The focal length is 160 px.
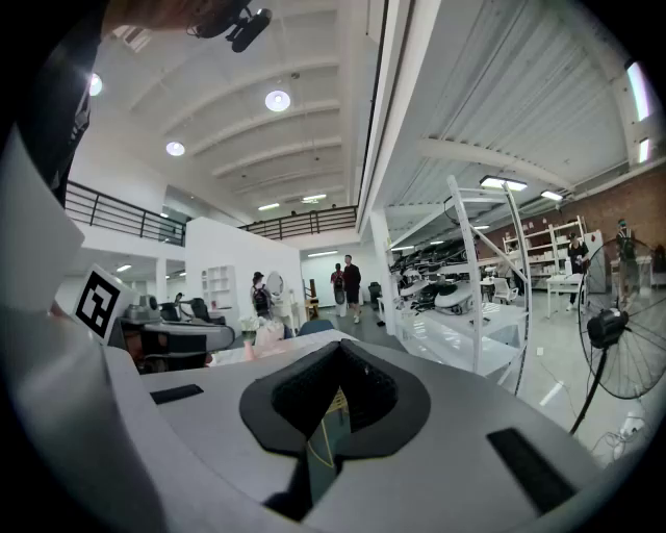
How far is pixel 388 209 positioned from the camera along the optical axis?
334.7cm

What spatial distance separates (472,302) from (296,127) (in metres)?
6.528

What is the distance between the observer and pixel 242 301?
3.807 meters

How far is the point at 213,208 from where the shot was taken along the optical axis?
20.420 ft

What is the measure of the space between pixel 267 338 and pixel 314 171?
7267 mm

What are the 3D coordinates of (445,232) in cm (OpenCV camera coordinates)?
(132.7, -41.3, 172.5)

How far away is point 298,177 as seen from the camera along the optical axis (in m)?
6.820

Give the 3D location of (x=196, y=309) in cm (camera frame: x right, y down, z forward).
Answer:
(-314.3, 96.5, 267.7)

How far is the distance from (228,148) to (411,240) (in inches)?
277.79

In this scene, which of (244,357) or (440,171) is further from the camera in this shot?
(440,171)

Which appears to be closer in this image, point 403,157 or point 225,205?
point 403,157

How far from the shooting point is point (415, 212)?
3350 mm

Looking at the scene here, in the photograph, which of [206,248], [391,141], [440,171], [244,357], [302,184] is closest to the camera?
[244,357]

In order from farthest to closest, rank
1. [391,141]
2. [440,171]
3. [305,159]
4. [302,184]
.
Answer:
[302,184]
[305,159]
[440,171]
[391,141]

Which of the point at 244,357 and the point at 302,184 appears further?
the point at 302,184

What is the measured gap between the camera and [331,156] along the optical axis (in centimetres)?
587.1

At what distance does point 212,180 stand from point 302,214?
4.692 m

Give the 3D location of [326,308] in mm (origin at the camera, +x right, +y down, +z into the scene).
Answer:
(-543, 1768, 6319)

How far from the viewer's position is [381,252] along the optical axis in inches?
109.80

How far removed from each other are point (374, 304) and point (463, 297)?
4836 mm

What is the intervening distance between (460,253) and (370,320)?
127.31 inches

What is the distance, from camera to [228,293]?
370.3cm

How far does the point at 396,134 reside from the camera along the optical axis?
116.2 centimetres
